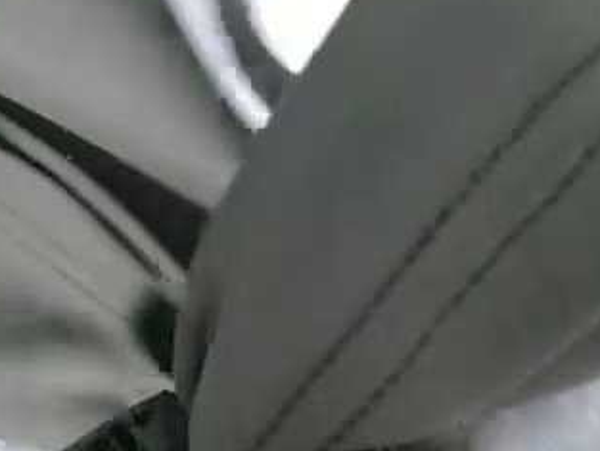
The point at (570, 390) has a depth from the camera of 20.2 centimetres.
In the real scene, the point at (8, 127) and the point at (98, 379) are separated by 5.7 centimetres, point to point.
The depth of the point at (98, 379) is 18.5 centimetres.
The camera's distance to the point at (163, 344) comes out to 18.2 centimetres.
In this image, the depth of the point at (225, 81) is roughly 16.2 centimetres.
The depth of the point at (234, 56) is 16.0 centimetres.
